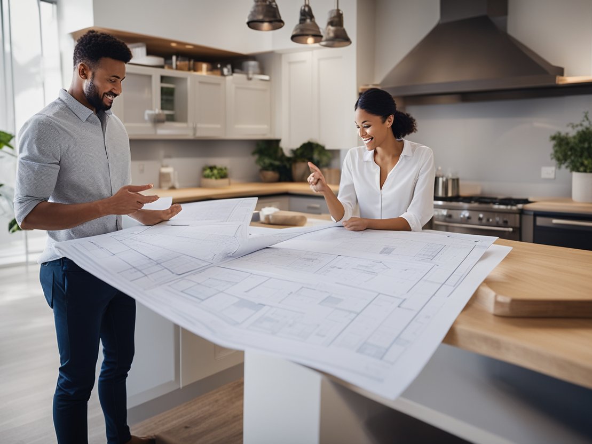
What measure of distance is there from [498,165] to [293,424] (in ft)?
12.4

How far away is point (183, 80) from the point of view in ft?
15.0

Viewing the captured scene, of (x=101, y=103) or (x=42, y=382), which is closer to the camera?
(x=101, y=103)

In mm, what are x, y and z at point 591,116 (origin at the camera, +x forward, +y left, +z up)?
(3828, -2226, 798)

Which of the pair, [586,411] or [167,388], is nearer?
[586,411]

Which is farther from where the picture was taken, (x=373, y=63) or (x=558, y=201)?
(x=373, y=63)

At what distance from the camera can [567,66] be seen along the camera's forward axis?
3936 millimetres

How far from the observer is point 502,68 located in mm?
3775

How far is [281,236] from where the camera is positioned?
156cm

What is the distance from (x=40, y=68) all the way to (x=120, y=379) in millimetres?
4295

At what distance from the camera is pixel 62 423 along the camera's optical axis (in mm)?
1627

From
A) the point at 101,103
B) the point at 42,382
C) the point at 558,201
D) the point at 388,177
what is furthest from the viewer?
the point at 558,201

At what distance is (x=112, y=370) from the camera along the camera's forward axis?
6.17ft

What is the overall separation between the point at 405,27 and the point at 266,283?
4281 mm

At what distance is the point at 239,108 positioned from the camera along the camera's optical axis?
5045 millimetres

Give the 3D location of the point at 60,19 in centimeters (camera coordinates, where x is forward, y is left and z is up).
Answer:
(458, 215, 185)

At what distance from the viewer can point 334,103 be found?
4829 millimetres

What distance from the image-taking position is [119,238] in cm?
144

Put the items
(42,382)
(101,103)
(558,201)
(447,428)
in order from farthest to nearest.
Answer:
(558,201) → (42,382) → (101,103) → (447,428)

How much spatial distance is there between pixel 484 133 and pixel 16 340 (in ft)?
12.9

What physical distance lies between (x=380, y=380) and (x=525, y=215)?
3.25 m

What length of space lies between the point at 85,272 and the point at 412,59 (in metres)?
3.47

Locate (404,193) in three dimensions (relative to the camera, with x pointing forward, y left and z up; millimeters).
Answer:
(2197, -470, 124)
